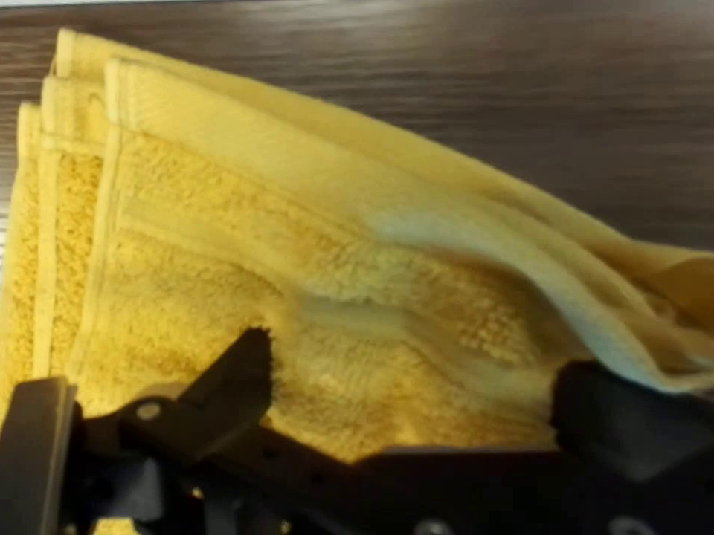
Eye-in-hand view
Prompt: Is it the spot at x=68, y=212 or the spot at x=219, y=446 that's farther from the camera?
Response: the spot at x=68, y=212

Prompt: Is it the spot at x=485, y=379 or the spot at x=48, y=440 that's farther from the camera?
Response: the spot at x=485, y=379

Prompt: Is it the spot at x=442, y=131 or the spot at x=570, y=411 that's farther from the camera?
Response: the spot at x=442, y=131

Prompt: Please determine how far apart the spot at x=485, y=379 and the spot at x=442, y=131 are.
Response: 2.6 in

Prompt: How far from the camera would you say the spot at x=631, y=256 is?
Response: 5.1 in

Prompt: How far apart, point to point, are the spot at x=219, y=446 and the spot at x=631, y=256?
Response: 3.9 in

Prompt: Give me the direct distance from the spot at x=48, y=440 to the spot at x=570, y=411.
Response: 4.2 in

